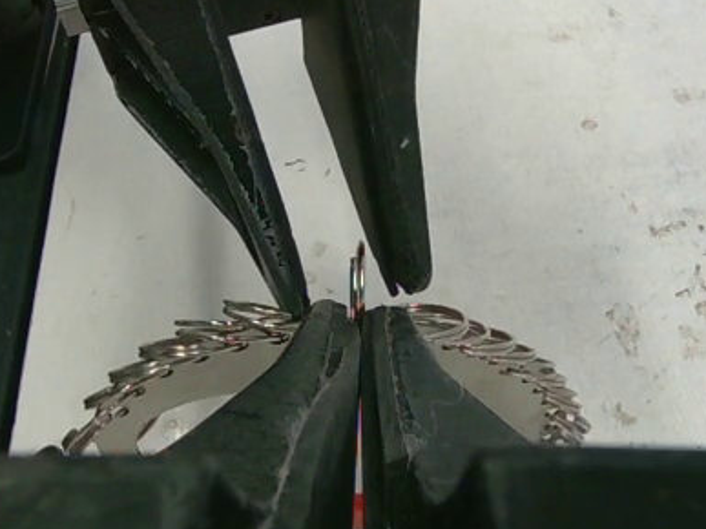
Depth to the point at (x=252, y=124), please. Roughly 5.8 inches
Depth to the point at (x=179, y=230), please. Roughly 13.2 inches
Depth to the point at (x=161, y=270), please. Roughly 12.7 inches
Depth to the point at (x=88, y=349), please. Roughly 12.1 inches
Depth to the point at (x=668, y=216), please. Roughly 12.4 inches
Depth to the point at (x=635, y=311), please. Roughly 11.6 inches
